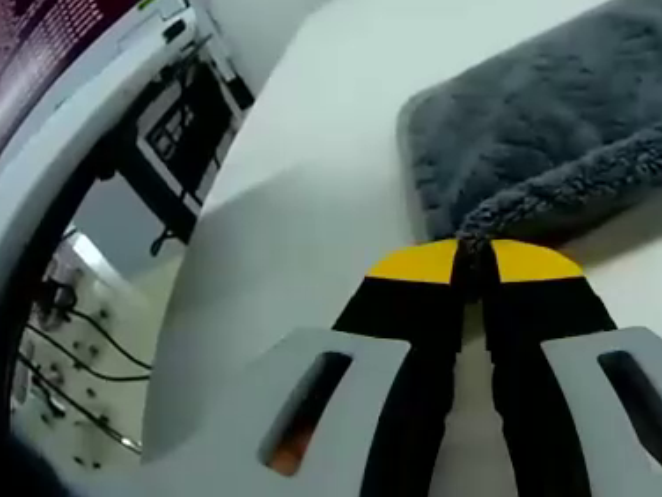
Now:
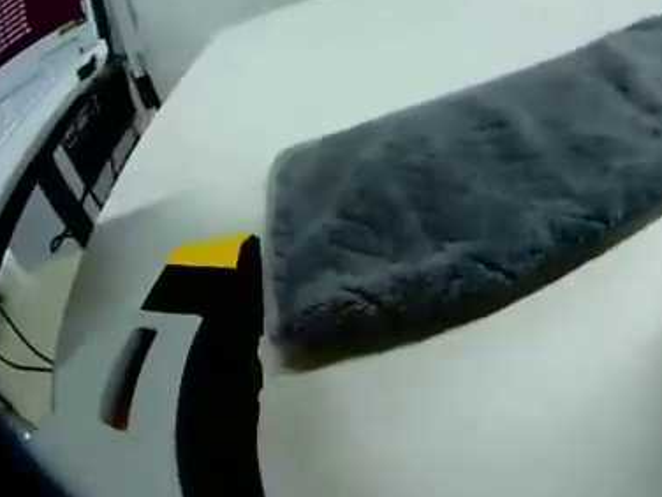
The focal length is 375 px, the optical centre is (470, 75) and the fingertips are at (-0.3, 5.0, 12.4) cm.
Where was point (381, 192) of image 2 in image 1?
[545, 112]
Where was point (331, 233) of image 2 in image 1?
[496, 166]
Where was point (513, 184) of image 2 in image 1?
out of view
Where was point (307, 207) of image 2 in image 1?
[455, 146]
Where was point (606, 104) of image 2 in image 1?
out of view
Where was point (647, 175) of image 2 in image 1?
out of view
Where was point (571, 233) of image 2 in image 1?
out of view
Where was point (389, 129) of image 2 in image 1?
[531, 54]
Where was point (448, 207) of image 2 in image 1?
[627, 116]
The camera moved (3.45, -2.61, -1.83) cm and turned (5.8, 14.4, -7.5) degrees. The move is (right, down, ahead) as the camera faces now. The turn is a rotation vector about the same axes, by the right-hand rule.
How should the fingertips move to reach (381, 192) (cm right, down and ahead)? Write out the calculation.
In image 1: (545, 112)
Lens distortion: too large to triangulate
Depth by eye ≈ 19.2 cm
Right of the camera ≈ -4.9 cm
Down from the camera ≈ 6.3 cm
From the fingertips = (right, down, depth) - fingertips = (-4.9, 6.3, 19.2) - (-0.3, 5.0, 12.4) = (-4.6, 1.3, 6.8) cm
Is that point where the fingertips would close? no
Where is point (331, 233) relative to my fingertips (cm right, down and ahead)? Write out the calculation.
In image 1: (496, 166)
Lens distortion: too large to triangulate
Depth by eye ≈ 16.2 cm
Right of the camera ≈ -6.8 cm
Down from the camera ≈ 7.7 cm
From the fingertips = (right, down, depth) - fingertips = (-6.8, 7.7, 16.2) - (-0.3, 5.0, 12.4) = (-6.5, 2.7, 3.8) cm
Is that point where the fingertips would close? no
